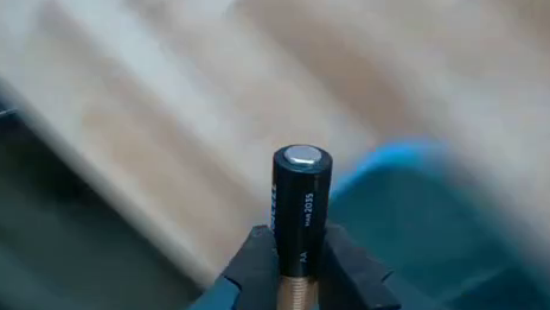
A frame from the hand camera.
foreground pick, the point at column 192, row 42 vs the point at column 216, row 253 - the point at column 192, row 42
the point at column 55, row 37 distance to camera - 29.7 centimeters
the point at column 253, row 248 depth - 8.6 centimeters
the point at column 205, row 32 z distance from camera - 26.4 centimeters
